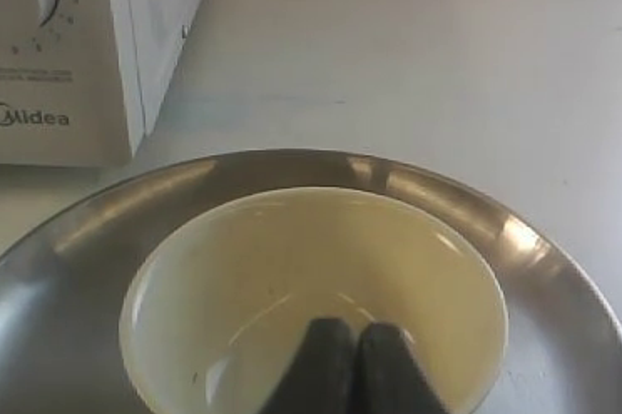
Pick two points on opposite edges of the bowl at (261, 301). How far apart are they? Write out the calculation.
Real size ≈ 12.7 cm
Edge pixels: (119, 341), (499, 286)
Size in the image = √((499 - 119)² + (341 - 286)²) = 384 px
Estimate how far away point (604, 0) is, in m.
0.63
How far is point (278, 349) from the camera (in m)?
0.32
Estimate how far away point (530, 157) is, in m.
0.45
